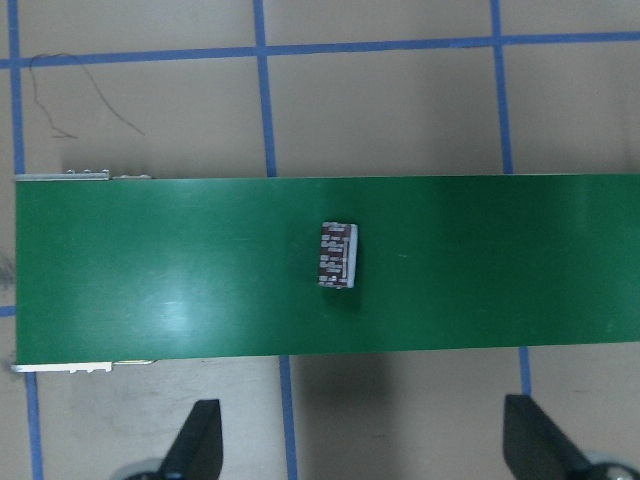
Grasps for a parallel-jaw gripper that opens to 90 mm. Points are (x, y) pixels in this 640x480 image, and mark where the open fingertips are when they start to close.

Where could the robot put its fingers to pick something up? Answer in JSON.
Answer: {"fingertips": [[307, 252], [366, 257]]}

